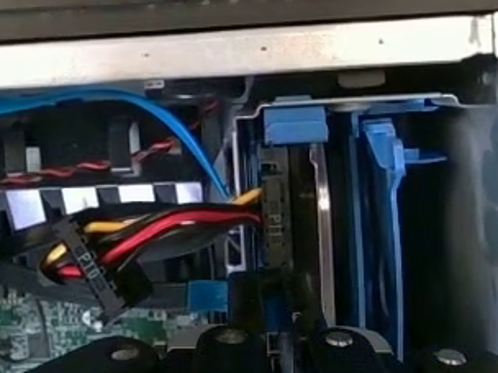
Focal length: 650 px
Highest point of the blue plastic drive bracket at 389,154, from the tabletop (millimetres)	154
